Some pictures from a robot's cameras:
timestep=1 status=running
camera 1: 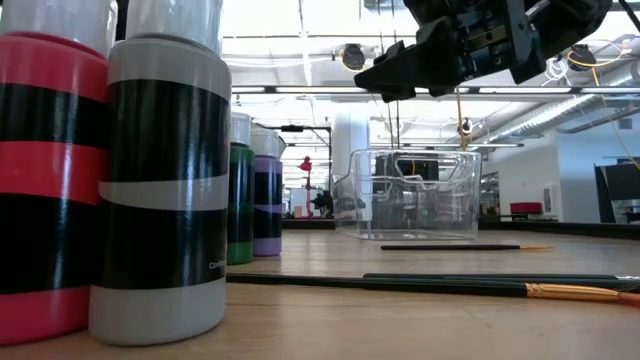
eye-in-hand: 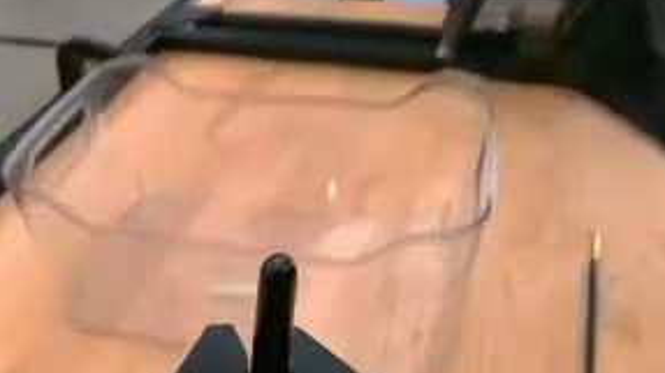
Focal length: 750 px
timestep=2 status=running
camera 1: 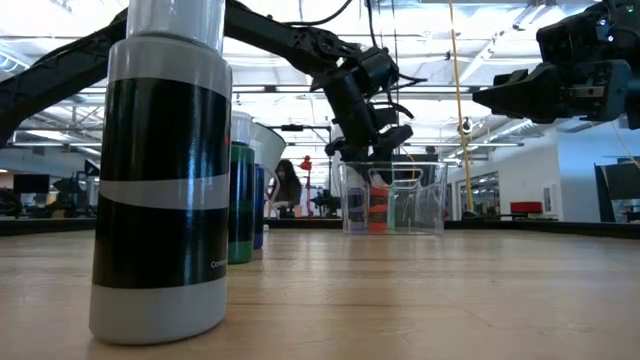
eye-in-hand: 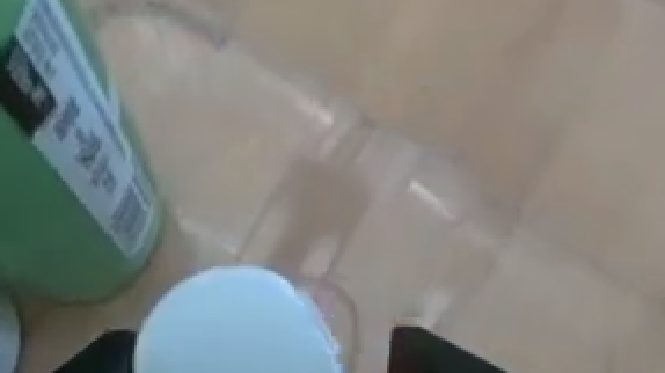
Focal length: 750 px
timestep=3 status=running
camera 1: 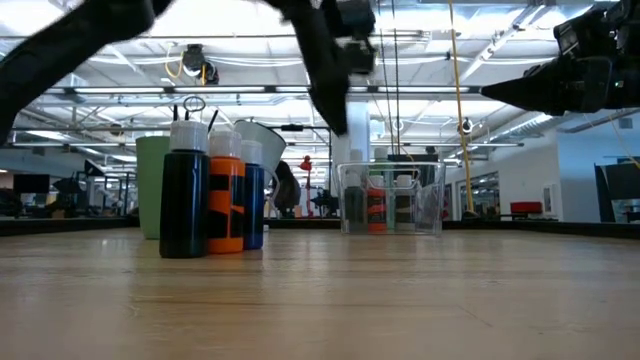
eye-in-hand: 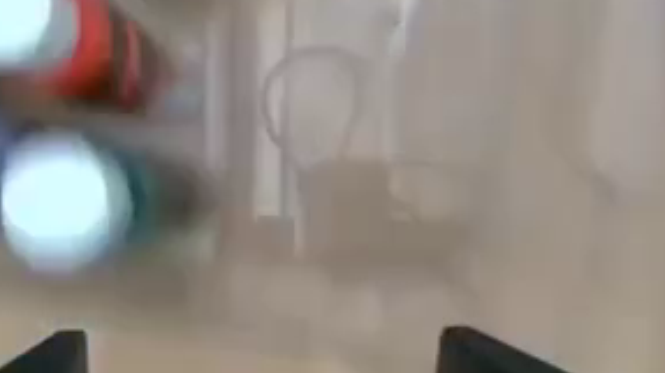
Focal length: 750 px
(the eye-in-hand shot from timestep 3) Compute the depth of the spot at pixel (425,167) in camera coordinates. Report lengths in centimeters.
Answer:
25.3 cm
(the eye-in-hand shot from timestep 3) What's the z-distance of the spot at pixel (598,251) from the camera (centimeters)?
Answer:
25.2 cm
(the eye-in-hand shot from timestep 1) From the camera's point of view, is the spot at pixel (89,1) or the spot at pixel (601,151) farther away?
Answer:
the spot at pixel (89,1)
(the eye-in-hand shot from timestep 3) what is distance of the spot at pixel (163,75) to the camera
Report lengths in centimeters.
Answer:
25.0 cm
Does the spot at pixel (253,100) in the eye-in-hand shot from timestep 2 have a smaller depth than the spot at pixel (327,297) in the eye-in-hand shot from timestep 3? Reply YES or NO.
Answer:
YES
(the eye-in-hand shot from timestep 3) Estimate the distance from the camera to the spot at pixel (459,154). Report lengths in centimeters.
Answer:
25.3 cm
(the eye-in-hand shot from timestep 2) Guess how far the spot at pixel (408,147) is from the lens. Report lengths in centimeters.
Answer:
20.1 cm
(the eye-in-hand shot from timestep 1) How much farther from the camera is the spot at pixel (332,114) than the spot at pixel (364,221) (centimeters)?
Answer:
12.8 cm
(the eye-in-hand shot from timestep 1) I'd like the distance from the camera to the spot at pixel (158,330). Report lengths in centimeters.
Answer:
42.4 cm
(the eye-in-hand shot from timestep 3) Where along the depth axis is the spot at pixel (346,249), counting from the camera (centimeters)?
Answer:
25.4 cm
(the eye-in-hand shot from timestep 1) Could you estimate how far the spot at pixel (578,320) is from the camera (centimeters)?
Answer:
45.6 cm
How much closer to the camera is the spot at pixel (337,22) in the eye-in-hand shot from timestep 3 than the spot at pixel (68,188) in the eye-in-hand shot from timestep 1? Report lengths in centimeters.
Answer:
30.0 cm
